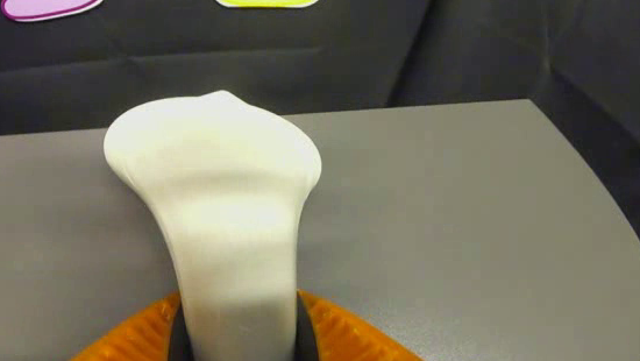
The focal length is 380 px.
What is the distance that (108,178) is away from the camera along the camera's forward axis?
0.192 metres

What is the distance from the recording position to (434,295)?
0.193 metres

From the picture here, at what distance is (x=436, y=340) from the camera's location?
0.176m

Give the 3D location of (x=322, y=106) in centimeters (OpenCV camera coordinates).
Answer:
(0.9, -17.9, 80.1)

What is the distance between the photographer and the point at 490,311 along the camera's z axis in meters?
0.189

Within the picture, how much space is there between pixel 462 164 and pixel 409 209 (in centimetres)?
5.9

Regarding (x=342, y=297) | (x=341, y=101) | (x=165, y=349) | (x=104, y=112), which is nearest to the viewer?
(x=165, y=349)

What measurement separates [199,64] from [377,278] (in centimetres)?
53.7

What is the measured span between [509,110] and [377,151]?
14.4 cm

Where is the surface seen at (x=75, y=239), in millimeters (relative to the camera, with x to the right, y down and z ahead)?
(-127, 40, 170)

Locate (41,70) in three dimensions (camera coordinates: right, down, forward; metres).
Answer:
(-0.435, -0.191, 0.459)

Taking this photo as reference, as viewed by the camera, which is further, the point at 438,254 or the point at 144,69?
the point at 144,69

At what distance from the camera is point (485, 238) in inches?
8.65

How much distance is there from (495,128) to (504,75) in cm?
49.8

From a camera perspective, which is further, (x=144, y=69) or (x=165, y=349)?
(x=144, y=69)

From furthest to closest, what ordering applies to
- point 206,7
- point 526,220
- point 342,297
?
point 206,7 > point 526,220 > point 342,297

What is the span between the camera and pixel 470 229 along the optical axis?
0.221 metres

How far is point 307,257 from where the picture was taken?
0.637 feet

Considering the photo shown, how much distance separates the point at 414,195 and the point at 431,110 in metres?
0.086

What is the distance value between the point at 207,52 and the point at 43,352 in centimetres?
56.6

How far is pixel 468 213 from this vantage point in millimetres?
227

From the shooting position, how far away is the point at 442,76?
2.527 feet

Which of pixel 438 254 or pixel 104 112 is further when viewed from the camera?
pixel 104 112
